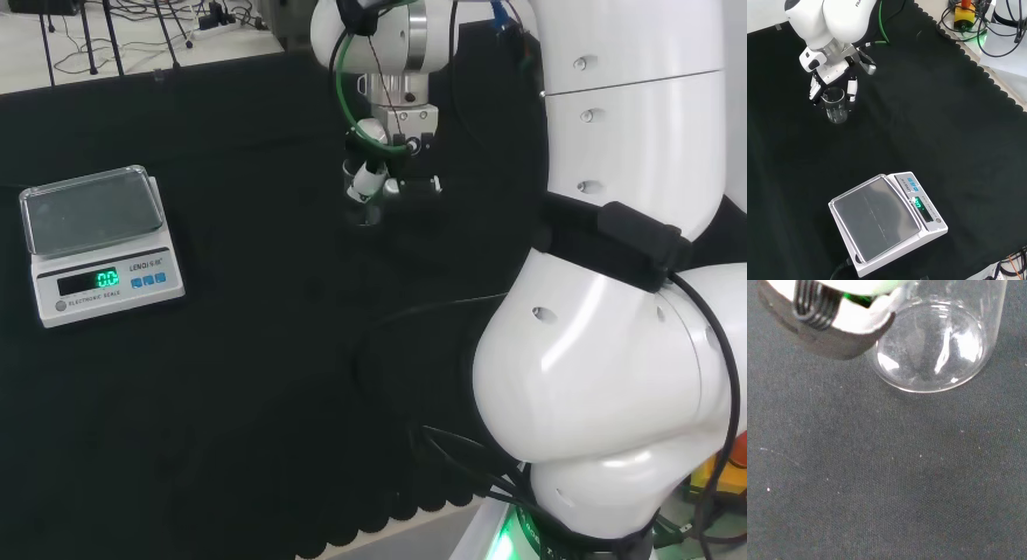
does the surface at (1001, 375) exceed 39 centimetres in distance from the camera
No
Give me the range from the camera to the surface at (832, 509). [centimeters]
The distance between the lens and the surface at (832, 509) is 14.4 centimetres.
What's the camera depth reading for the surface at (797, 371), in centimeters?
The range from the camera to the surface at (797, 371) is 18.2 centimetres.
Which sits further from the lens, the surface at (1003, 380) or the surface at (846, 516)?
Measured from the camera, the farther of the surface at (846, 516) and the surface at (1003, 380) is the surface at (1003, 380).
distance camera the surface at (995, 381)
[centimeters]
In camera coordinates, the surface at (995, 381) has a depth of 16.6 centimetres.
Estimate the true distance between the surface at (995, 381) and the surface at (820, 506). [centimeters]
The segment joining the surface at (995, 381) and the surface at (820, 506) has a length of 9.6 centimetres.
